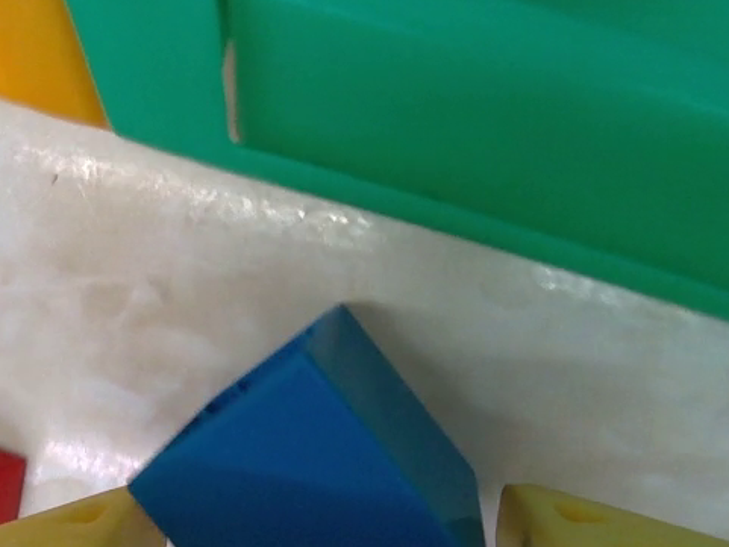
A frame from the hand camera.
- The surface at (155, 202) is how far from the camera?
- 4.0 inches
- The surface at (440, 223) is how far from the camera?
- 2.6 inches
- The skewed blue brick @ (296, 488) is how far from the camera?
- 2.9 inches
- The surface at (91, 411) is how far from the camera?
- 4.3 inches
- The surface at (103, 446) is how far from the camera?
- 4.3 inches
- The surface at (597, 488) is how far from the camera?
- 4.0 inches
